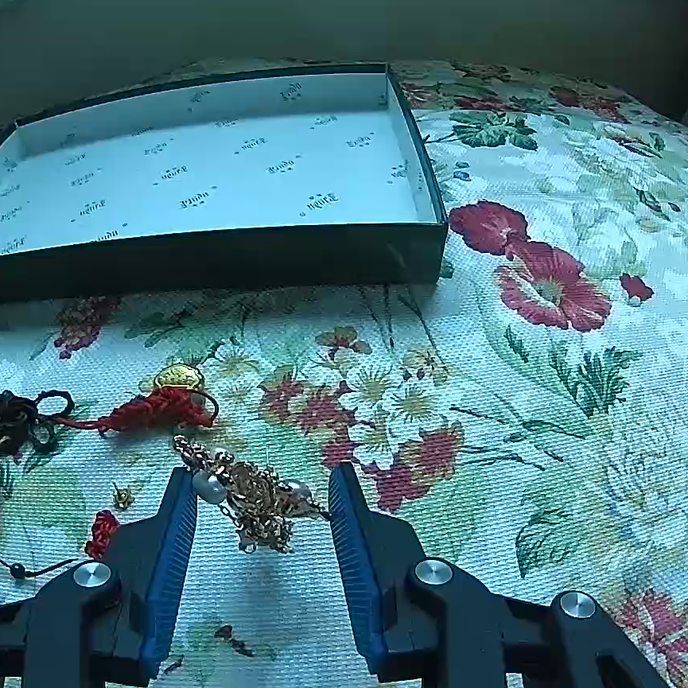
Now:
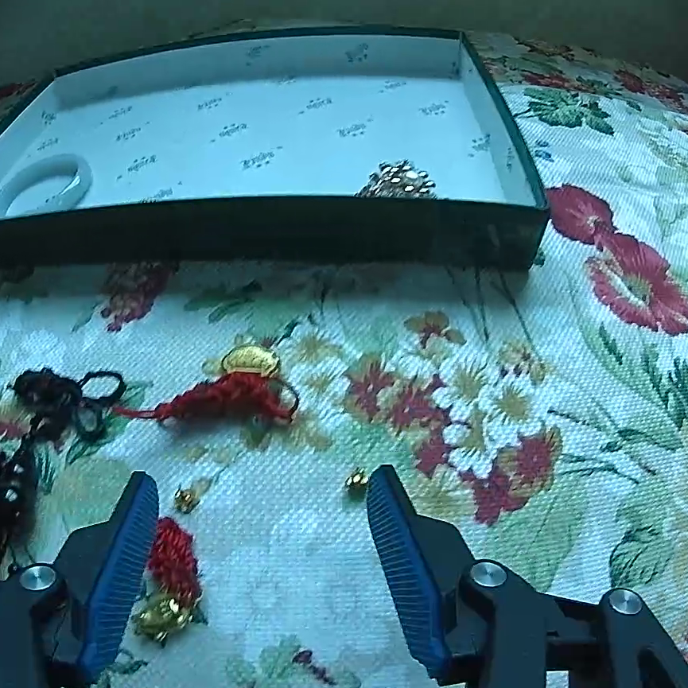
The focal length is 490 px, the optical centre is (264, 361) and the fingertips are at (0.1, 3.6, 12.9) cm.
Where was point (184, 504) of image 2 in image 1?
[121, 502]
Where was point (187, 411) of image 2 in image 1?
[123, 423]
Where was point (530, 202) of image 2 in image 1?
[433, 220]
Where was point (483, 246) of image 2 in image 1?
[390, 264]
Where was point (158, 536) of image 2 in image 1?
[95, 528]
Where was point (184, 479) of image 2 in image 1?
[122, 480]
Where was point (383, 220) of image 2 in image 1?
[300, 247]
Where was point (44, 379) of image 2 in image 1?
[5, 401]
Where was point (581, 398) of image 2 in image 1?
[484, 395]
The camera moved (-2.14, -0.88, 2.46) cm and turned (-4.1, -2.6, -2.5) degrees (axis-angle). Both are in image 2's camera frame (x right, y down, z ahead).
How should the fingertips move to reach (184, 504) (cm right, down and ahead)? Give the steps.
Match in image 1: (121, 502)
Lens distortion: small
Without the rotation = (121, 502) rotated by (4.1, 2.6, 2.5) degrees = (142, 458)
Disparity in y = 458 - 504 = -46 px
Pixels from centre = 458 - 361 = 97 px
Depth = (focal length · move down - pixels from centre · move ahead) / disparity = (490 · (-0.88) - 97 · 2.46) / (-46) = (-431.2 - 238.62) / (-46) = -669.82 / (-46) = 14.6 cm
Right of the camera ≈ -2.5 cm
Down from the camera ≈ 4.4 cm
From the fingertips = (right, down, depth) - fingertips = (-2.5, 4.4, 14.6) - (0.1, 3.6, 12.9) = (-2.6, 0.8, 1.7) cm
Between the fingers? maybe
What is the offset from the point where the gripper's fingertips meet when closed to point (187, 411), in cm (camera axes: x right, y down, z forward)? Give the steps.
Match in image 1: (123, 423)
Lens distortion: too large to triangulate
Depth by eye ≈ 16.8 cm
Right of the camera = (x - centre x) · depth / focal length = (187 - 264) · 16.8 / 490 = -2.6 cm
Down from the camera = (y - centre y) · depth / focal length = (411 - 361) · 16.8 / 490 = 1.7 cm
From the fingertips = (right, down, depth) - fingertips = (-2.6, 1.7, 16.8) - (0.1, 3.6, 12.9) = (-2.7, -1.9, 3.9) cm
Between the fingers? no
